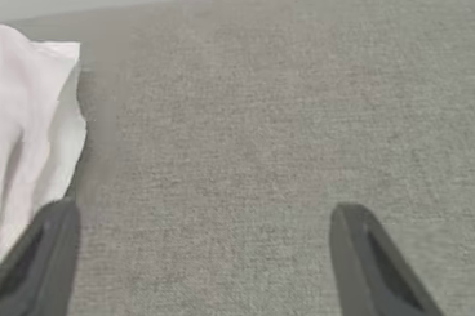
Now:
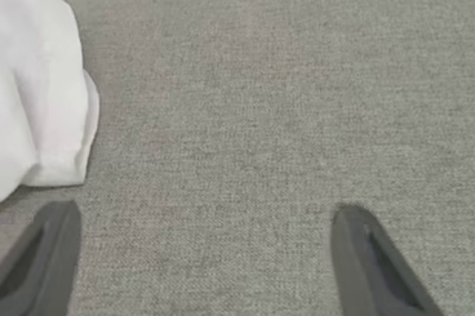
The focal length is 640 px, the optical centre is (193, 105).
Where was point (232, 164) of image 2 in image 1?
[196, 191]
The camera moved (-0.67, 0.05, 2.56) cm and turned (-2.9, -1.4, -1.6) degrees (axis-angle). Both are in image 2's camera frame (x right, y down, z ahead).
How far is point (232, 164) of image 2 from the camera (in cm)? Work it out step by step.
Same point in image 1: (196, 191)
Lens distortion: small
Without the rotation = (196, 191) rotated by (2.9, 1.4, 1.6) degrees = (210, 159)
Disparity in x = 210 - 232 = -22 px
Pixels from centre = 210 - 193 = 17 px
Depth = (focal length × move right - pixels from centre × move ahead) / disparity = (640 × (-0.67) - 17 × 2.56) / (-22) = (-428.8 - 43.52) / (-22) = -472.32 / (-22) = 21.5 cm
